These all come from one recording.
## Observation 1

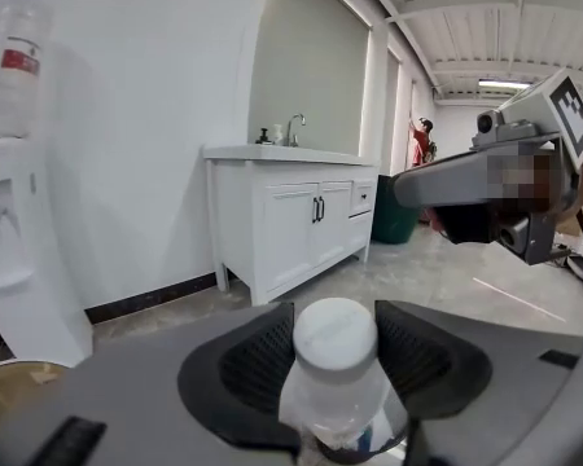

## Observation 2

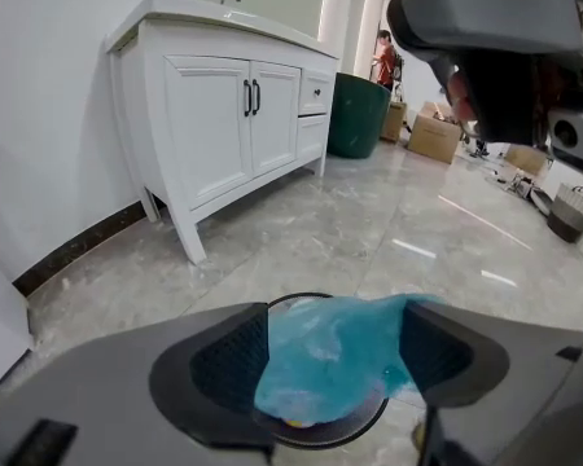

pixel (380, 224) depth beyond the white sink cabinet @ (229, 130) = 0.30 metres
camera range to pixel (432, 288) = 0.62 metres
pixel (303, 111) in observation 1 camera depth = 1.38 metres
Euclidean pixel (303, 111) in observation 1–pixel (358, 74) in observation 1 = 1.07 metres
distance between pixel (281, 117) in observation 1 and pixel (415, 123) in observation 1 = 3.32 metres
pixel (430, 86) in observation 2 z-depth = 2.95 metres
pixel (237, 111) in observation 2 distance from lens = 0.60 metres
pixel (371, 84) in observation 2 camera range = 1.07 metres
